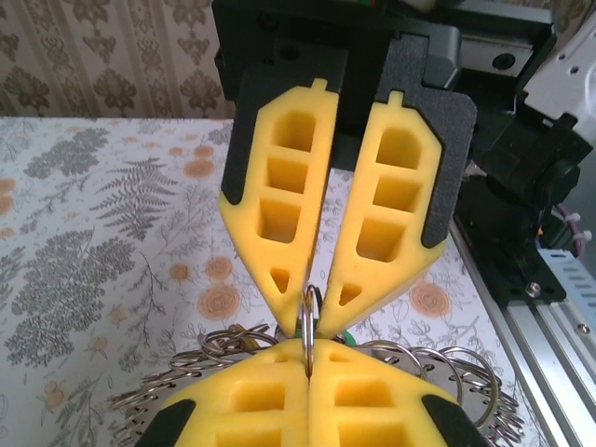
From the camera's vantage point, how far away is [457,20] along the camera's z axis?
10.3cm

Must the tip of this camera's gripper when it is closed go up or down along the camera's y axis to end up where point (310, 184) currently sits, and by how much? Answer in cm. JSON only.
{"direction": "up", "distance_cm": 4.4}

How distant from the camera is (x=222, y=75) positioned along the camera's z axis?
4.98 inches

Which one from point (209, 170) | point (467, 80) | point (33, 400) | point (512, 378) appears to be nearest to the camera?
point (467, 80)

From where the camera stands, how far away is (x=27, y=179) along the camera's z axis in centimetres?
45.9

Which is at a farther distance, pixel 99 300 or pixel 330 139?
pixel 99 300

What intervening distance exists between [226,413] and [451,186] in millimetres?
71

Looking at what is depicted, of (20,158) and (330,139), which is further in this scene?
(20,158)

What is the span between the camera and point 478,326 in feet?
1.095

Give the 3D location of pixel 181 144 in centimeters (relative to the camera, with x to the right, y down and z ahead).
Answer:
(-17.6, -11.6, 53.0)

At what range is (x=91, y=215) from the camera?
416 mm

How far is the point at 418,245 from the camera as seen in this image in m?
0.089

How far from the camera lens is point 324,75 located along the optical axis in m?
0.097

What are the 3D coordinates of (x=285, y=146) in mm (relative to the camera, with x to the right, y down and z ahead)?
(-4, -22, 102)

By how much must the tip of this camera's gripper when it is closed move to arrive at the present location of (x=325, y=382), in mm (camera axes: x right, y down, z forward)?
(3, -4, -24)

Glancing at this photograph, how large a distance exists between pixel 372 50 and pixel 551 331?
1.137ft

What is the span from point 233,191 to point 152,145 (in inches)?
19.15

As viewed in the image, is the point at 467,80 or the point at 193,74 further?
the point at 193,74

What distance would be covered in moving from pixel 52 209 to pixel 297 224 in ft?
1.425

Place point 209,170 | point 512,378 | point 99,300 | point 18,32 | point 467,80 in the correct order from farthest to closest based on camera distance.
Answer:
point 18,32 > point 209,170 > point 99,300 > point 512,378 > point 467,80

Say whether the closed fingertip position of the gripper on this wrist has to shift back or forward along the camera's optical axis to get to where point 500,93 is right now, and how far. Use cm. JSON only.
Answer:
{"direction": "forward", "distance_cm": 2.5}

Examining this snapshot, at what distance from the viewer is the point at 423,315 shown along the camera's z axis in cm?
34.0

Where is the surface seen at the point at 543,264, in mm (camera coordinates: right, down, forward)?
(256, 42, 380)

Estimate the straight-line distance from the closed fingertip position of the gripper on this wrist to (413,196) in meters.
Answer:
0.050

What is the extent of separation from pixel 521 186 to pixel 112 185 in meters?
0.457

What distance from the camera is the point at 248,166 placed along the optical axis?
0.309 ft

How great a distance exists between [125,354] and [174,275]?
8.6cm
